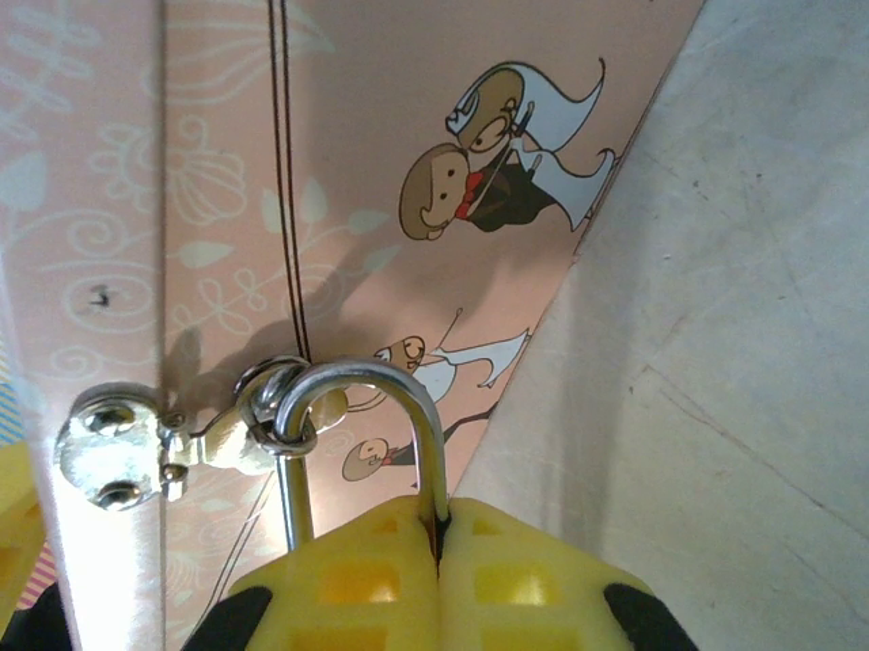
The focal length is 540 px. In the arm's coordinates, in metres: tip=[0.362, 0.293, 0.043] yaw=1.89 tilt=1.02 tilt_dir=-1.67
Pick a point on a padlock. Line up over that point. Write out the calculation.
Padlock: at (365, 368)
Where the gripper would land: (557, 487)
Offset right in the picture ≈ 0.005 m (measured in the arm's xy plane; from this camera angle, the point appears left of the landing spot)
Offset up in the picture ≈ 0.030 m
Picture right, in the arm's axes = (cos(yaw), sin(yaw)) = (cos(1.89), sin(1.89)) = (-0.314, 0.949)
Picture up, in the arm's axes = (-sin(yaw), cos(yaw)) = (-0.949, -0.314)
Move = offset right × picture right + offset up × picture up = 0.005 × (-0.314, 0.949) + 0.030 × (-0.949, -0.314) = (-0.030, -0.005) m
Goal = tip + move = (0.362, 0.293) + (-0.030, -0.005) = (0.332, 0.288) m
Distance to move = √((-0.030)² + (-0.005)²) = 0.030 m
Lined up before the move (within 0.02 m)? 0.030 ≥ 0.02, so no
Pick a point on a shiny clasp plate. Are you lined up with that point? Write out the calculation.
Shiny clasp plate: at (116, 455)
Where the gripper would land: (557, 487)
Offset right in the picture ≈ -0.004 m
Offset up in the picture ≈ 0.021 m
Picture right, in the arm's axes = (cos(yaw), sin(yaw)) = (cos(1.89), sin(1.89)) = (-0.314, 0.949)
Picture up, in the arm's axes = (-sin(yaw), cos(yaw)) = (-0.949, -0.314)
Move = offset right × picture right + offset up × picture up = -0.004 × (-0.314, 0.949) + 0.021 × (-0.949, -0.314) = (-0.019, -0.010) m
Goal = tip + move = (0.362, 0.293) + (-0.019, -0.010) = (0.343, 0.283) m
Distance to move = √((-0.019)² + (-0.010)²) = 0.021 m
Lined up (within 0.02 m)? 0.021 ≥ 0.02, so no
